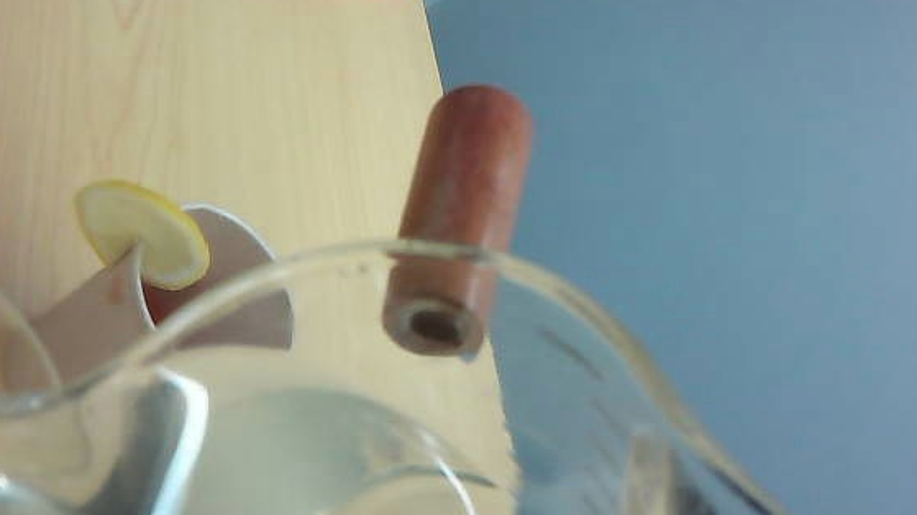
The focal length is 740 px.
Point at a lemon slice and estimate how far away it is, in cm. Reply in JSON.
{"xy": [123, 214], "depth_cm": 25.9}
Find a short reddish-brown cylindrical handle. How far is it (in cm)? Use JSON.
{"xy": [469, 173], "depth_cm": 10.8}
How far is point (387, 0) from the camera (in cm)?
81.2
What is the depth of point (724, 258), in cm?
165.2
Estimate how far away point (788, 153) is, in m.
1.654
